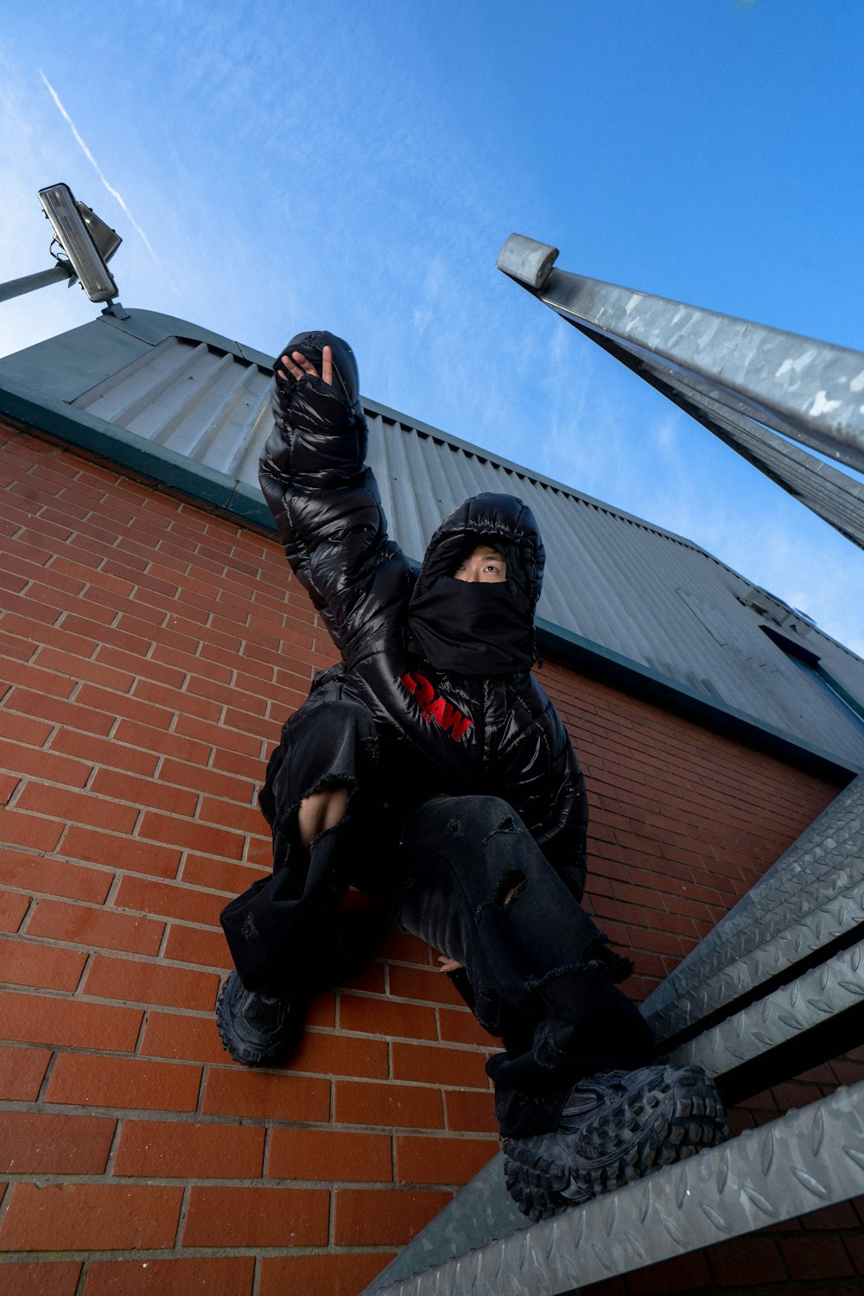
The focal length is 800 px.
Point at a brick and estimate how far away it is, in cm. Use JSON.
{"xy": [123, 1083], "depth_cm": 115.2}
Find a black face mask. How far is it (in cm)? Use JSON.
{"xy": [472, 627], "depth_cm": 142.8}
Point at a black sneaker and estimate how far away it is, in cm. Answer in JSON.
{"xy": [613, 1137], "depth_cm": 86.0}
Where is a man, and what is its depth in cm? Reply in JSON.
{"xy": [444, 813], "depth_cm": 123.2}
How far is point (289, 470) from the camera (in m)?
1.483
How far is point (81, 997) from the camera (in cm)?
120.7
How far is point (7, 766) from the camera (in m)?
1.412
